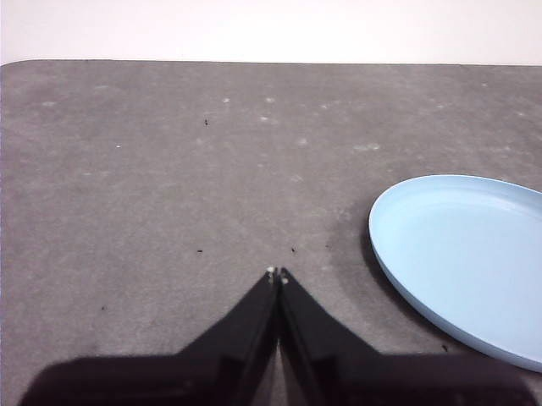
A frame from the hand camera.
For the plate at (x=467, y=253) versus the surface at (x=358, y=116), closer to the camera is the plate at (x=467, y=253).
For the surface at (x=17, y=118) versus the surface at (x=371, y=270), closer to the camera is the surface at (x=371, y=270).
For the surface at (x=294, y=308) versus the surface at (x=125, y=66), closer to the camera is the surface at (x=294, y=308).
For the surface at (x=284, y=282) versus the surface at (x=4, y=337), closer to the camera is the surface at (x=284, y=282).
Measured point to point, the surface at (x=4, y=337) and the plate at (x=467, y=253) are 32 centimeters apart.
